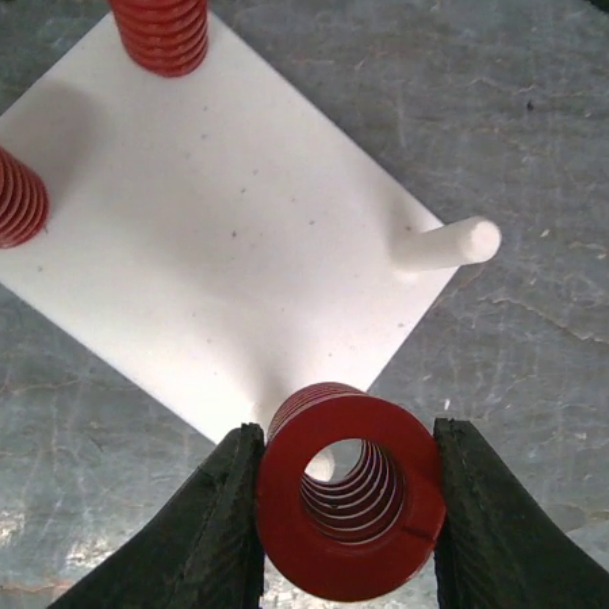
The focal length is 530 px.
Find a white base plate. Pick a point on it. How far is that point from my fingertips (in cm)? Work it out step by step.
Where the fingertips would meet: at (360, 475), depth ≈ 9.5 cm
White base plate: at (211, 253), depth ≈ 19.4 cm
Forward = object depth - fingertip depth = 19.4 - 9.5 = 9.9 cm
Right of the fingertips ≈ -5.4 cm
Down from the fingertips ≈ -4.7 cm
Distance = √(forward² + right² + down²) = √(9.9² + (-5.4)² + (-4.7)²) = 12.2 cm
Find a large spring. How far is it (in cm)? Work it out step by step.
Location: (157, 7)
Edge pixels: (115, 18), (206, 18)
Size in the image = 206 - 115 = 91 px
Actual size ≈ 2.7 cm
Distance = focal length × actual size / size in the image = 530 × 2.7 / 91 = 15.7 cm
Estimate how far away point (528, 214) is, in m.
0.244
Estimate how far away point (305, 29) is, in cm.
22.1
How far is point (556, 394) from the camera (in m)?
0.243
